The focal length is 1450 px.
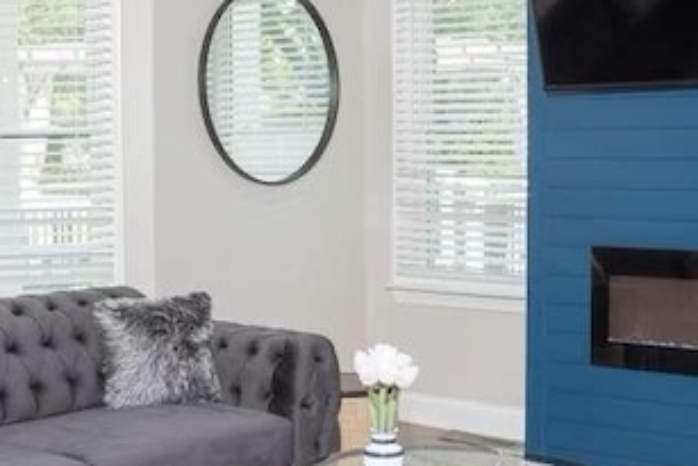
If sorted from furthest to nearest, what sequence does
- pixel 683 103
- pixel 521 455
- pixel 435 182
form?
1. pixel 435 182
2. pixel 683 103
3. pixel 521 455

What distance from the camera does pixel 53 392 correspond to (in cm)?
502

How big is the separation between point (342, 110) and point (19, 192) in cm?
168

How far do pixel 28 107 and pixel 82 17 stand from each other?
440 mm

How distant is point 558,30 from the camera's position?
18.9ft

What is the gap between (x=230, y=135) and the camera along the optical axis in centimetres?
633

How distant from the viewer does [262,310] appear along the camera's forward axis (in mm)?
6539

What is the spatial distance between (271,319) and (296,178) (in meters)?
0.66

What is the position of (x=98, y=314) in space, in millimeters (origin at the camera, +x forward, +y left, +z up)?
(5181, 899, -294)

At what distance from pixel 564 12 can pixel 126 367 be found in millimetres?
2206

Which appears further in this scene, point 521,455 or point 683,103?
point 683,103

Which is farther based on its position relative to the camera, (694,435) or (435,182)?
(435,182)

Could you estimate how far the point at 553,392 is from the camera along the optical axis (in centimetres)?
603

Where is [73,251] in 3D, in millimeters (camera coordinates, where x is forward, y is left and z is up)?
(5964, 1139, -75)

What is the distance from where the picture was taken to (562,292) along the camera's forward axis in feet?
19.6

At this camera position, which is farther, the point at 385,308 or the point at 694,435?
the point at 385,308

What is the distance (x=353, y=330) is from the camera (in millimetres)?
7025

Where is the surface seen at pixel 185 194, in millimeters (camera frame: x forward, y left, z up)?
(6143, 698, 165)

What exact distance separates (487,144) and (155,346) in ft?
7.00

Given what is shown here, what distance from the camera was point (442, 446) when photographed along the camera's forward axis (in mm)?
4579

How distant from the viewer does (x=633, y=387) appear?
5.81 metres

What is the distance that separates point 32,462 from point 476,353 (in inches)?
112

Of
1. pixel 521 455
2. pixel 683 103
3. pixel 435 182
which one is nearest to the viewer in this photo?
pixel 521 455
